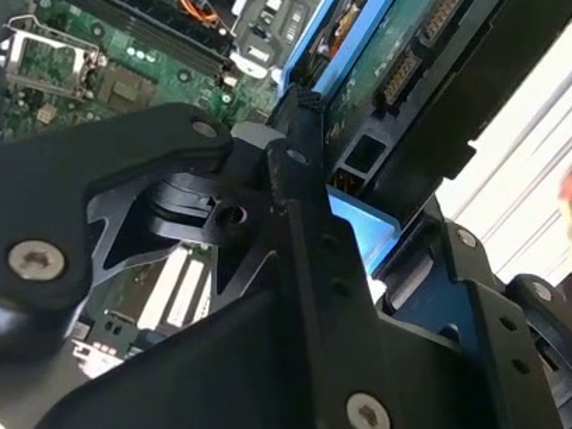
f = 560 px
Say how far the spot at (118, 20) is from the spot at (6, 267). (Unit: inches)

approx 15.8 inches

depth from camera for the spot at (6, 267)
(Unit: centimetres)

Its depth is about 6.6 centimetres.

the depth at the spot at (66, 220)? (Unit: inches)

That's 3.0 inches.

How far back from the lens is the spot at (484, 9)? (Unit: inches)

Looks like 4.0 inches.

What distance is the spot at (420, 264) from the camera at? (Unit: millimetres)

Somewhere near 127 millimetres.

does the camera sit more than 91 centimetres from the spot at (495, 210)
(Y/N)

N

